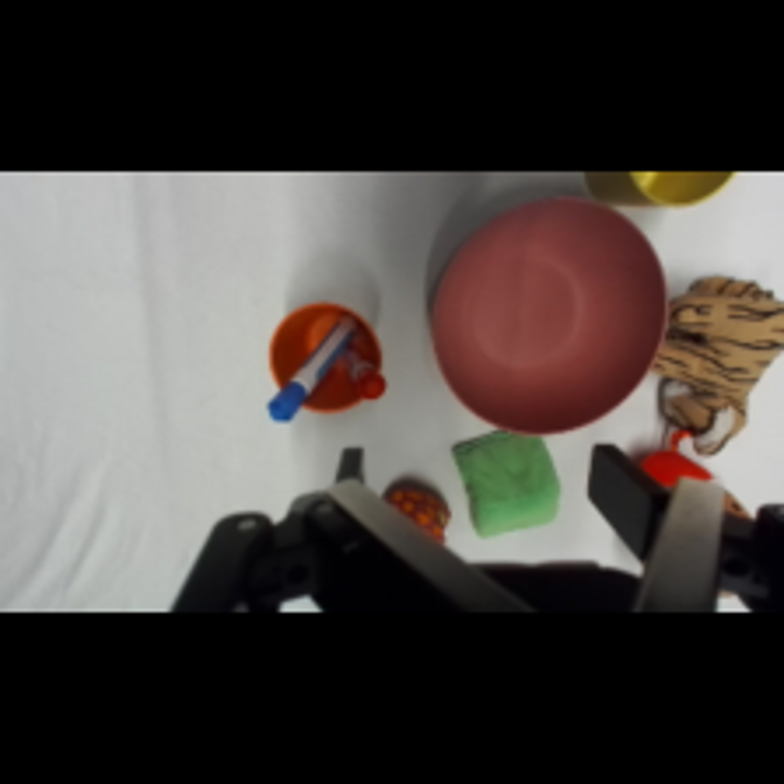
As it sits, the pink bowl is 2 in tall.
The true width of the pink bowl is 7 in.
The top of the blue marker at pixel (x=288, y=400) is 4 in above the tabletop.
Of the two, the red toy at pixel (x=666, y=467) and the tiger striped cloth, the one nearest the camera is the tiger striped cloth.
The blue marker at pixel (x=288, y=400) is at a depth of 11 in.
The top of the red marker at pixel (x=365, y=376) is 5 in above the tabletop.
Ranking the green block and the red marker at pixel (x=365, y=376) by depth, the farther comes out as the green block.
